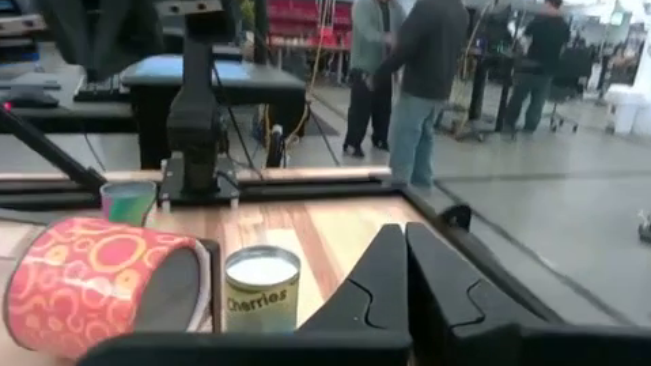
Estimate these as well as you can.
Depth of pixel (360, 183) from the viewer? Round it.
It's about 0.88 m away.
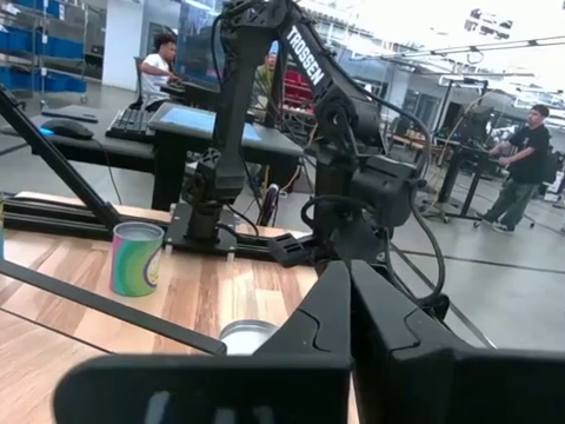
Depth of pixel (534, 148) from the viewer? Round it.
It's about 4.46 m away.
